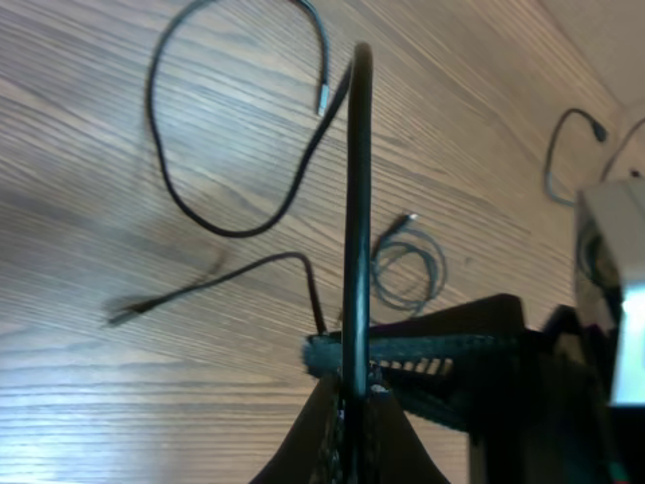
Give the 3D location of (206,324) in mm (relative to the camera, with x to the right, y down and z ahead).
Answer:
(-105, 75, 408)

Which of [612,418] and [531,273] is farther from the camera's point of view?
[531,273]

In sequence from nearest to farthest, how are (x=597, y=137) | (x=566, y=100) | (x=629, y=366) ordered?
1. (x=629, y=366)
2. (x=566, y=100)
3. (x=597, y=137)

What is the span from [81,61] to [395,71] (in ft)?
0.925

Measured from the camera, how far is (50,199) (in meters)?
0.337

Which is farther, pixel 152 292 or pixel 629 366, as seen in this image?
pixel 152 292

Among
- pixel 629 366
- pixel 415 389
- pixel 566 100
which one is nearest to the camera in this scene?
pixel 629 366

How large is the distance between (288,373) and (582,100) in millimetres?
555

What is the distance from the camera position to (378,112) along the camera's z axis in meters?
0.450

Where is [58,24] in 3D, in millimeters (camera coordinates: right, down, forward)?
(-184, -152, 320)

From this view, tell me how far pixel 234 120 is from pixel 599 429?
0.350 m

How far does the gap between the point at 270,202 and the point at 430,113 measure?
211mm

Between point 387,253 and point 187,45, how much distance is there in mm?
280

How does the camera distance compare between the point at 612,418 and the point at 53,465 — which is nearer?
the point at 612,418

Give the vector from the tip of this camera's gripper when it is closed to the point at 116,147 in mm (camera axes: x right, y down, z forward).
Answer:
(-165, -107, 255)

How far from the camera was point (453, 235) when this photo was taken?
529mm

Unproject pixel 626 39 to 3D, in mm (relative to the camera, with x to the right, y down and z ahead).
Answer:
(394, -262, 528)

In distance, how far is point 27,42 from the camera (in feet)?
1.032

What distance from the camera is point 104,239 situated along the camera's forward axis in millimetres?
357

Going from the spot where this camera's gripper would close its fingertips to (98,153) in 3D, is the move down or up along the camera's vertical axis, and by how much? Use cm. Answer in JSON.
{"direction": "up", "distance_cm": 10.1}

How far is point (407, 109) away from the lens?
0.466m

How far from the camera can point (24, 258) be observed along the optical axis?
336 mm

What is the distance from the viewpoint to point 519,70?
20.96 inches

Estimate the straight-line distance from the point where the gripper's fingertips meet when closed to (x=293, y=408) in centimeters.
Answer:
40.1

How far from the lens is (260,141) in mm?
399

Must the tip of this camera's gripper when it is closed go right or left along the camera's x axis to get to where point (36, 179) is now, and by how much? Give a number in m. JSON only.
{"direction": "left", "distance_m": 0.212}

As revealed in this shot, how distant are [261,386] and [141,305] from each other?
144 millimetres
